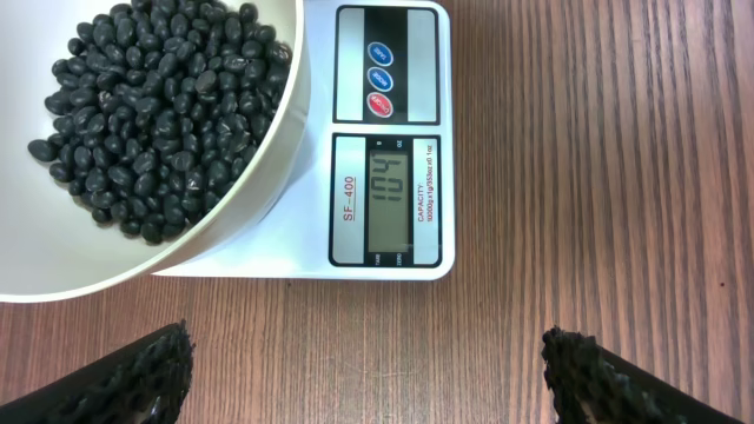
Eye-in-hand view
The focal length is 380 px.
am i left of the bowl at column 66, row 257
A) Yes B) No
B
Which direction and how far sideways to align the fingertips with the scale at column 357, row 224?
Left: 1.0 cm
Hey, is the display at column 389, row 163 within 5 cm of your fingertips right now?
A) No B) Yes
A
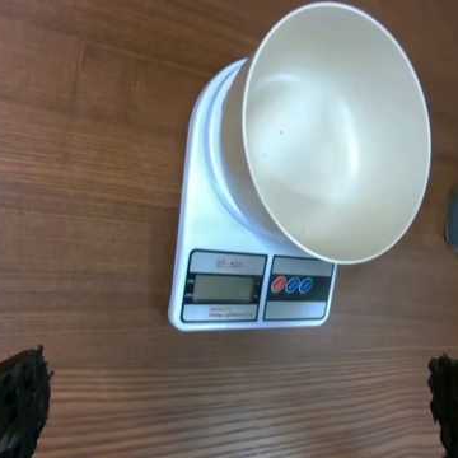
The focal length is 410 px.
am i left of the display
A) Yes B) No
B
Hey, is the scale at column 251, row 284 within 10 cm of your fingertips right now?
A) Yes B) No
B
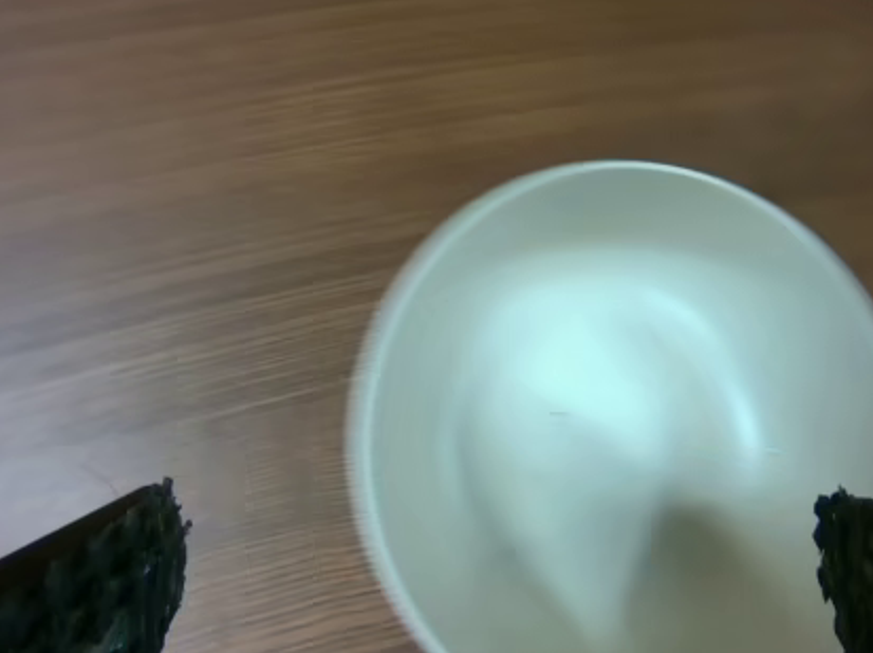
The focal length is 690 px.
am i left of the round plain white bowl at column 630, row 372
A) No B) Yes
B
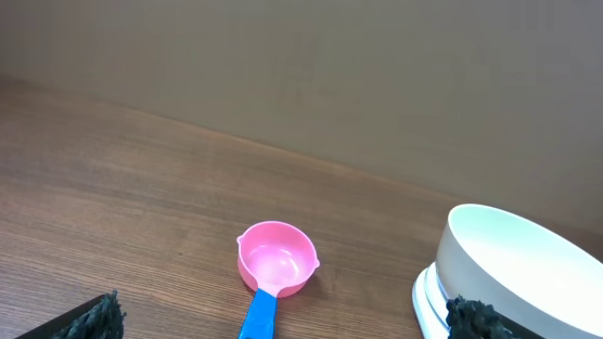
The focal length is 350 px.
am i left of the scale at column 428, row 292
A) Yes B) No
A
